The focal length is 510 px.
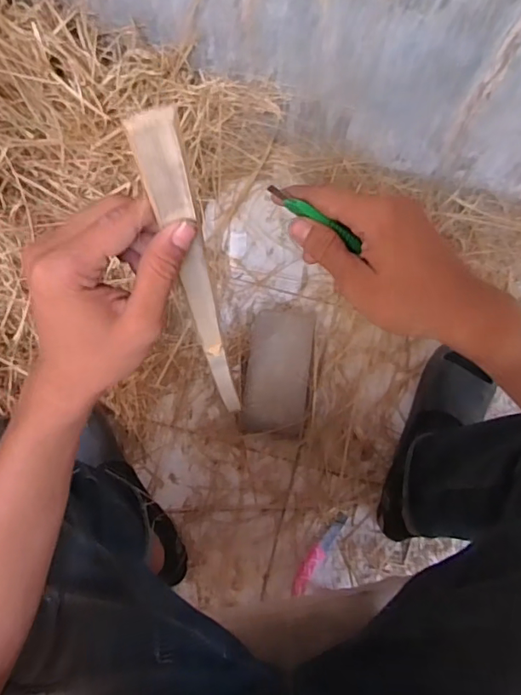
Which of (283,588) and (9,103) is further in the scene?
(283,588)

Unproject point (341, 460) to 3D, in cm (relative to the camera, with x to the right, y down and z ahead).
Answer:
(13.8, 19.2, 87.1)

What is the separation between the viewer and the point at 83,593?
425mm

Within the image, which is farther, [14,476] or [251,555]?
[251,555]

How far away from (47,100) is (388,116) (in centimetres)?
55.9

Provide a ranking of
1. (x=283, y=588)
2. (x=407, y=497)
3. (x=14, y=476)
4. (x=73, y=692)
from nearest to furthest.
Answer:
1. (x=14, y=476)
2. (x=73, y=692)
3. (x=407, y=497)
4. (x=283, y=588)

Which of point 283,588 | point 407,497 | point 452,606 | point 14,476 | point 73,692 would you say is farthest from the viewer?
point 283,588

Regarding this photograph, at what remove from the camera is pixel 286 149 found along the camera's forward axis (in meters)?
1.02

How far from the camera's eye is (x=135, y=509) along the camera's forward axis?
682 millimetres

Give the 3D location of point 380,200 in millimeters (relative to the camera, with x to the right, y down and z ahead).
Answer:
(78, -95, 332)

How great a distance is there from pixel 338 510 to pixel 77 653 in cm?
52.2

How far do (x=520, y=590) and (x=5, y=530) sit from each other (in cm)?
39.4

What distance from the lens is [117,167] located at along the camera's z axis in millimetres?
853

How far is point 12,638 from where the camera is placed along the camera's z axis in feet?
1.13

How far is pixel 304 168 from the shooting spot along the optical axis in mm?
1001

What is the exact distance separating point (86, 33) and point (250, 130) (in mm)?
321

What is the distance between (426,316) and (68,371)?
0.23 meters

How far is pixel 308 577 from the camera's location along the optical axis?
0.84m

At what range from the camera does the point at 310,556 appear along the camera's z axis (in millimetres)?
843

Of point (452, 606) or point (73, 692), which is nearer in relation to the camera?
point (73, 692)

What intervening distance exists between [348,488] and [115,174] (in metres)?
0.66

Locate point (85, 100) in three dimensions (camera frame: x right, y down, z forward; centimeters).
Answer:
(-27.3, -38.5, 79.7)

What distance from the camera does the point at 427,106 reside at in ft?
2.78
